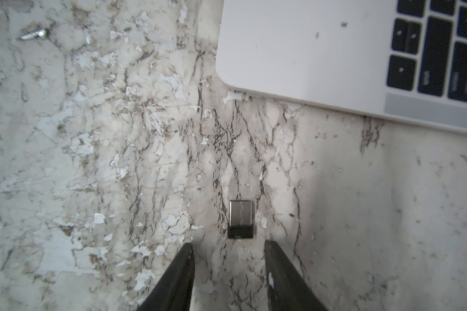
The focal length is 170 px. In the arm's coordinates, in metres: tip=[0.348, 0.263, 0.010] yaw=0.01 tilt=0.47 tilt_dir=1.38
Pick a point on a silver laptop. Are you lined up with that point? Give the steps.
Silver laptop: at (372, 57)
Going straight down, the gripper lands at: (226, 249)
Gap right in the picture ≈ 0.078 m
Gap up in the picture ≈ 0.100 m
Picture right, in the arm's axes = (cos(yaw), sin(yaw)) = (cos(0.01), sin(0.01)) = (1.000, 0.010)
Picture up, in the arm's axes = (-sin(yaw), cos(yaw)) = (-0.010, 1.000)
Move = gap right × picture right + gap up × picture up = 0.078 × (1.000, 0.010) + 0.100 × (-0.010, 1.000) = (0.077, 0.101) m
New position = tip + move = (0.348, 0.263) + (0.077, 0.101) = (0.425, 0.364) m
Distance to move = √(0.077² + 0.101²) = 0.127 m
Lined up (within 0.02 m)? 0.127 ≥ 0.02, so no
